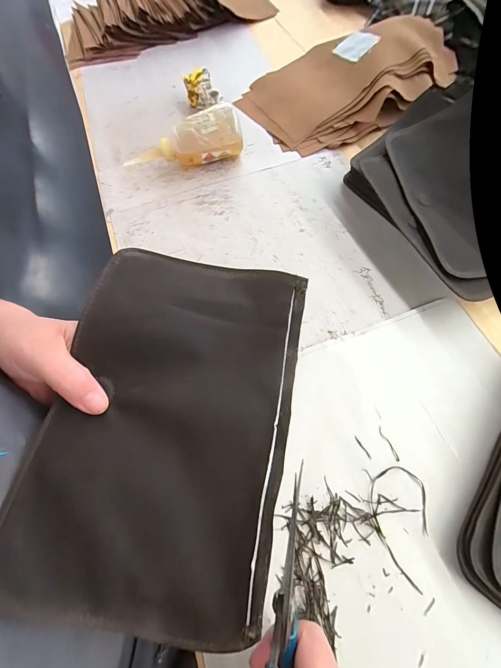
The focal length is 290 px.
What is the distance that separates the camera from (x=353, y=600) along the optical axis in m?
0.228

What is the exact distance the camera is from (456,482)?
25.5 centimetres

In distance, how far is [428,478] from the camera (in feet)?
0.849

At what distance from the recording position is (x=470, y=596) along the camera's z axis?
0.226 meters

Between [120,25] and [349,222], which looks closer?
[349,222]

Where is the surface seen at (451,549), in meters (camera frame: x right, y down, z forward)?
(0.166, 0.179, 0.238)

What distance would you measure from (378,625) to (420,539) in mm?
71

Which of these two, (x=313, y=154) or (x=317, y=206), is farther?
(x=313, y=154)

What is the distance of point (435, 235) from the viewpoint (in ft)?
1.055

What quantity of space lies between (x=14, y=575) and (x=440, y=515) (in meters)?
0.303

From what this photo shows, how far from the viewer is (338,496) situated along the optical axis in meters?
0.258

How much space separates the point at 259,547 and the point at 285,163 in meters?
0.485

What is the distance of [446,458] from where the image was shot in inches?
10.39

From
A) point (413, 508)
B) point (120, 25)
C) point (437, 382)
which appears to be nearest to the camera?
point (413, 508)

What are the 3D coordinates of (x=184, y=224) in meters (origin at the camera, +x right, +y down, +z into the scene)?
(-0.093, -0.155, 0.404)

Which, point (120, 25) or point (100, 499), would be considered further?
point (120, 25)

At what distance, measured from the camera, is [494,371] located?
0.300m

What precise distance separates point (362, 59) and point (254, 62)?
1.197ft

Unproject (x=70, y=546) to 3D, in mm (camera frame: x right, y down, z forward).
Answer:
(-98, 115, 155)

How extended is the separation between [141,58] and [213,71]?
16.8 centimetres

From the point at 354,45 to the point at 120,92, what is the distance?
17.26 inches

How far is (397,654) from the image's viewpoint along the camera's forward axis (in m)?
0.215

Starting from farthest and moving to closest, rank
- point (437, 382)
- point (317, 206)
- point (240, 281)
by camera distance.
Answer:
point (317, 206)
point (437, 382)
point (240, 281)
